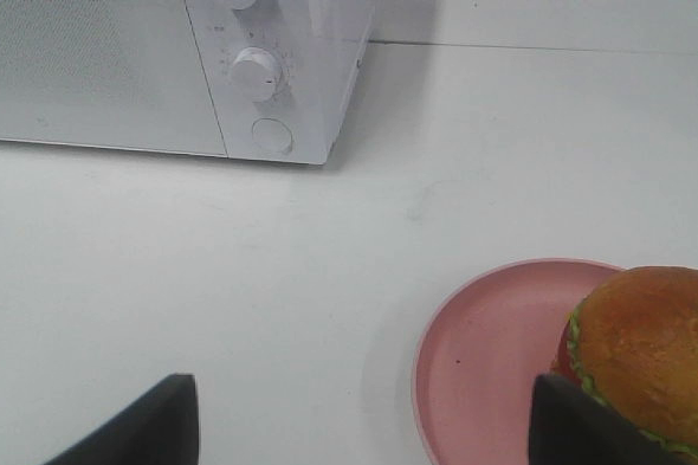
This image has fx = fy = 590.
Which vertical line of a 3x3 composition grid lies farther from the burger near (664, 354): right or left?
left
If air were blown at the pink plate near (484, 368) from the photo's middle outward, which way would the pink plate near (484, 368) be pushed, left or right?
right
